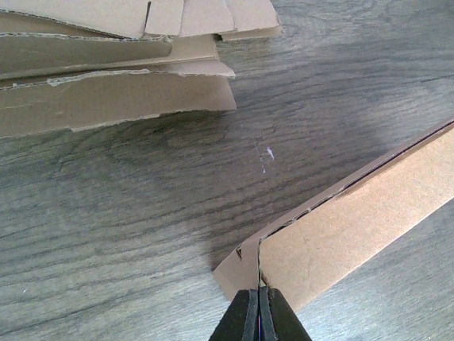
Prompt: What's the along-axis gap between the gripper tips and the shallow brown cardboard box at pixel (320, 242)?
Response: 3.0 centimetres

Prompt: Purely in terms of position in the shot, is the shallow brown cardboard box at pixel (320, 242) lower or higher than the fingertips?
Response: higher

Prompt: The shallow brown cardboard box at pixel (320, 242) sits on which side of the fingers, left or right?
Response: right

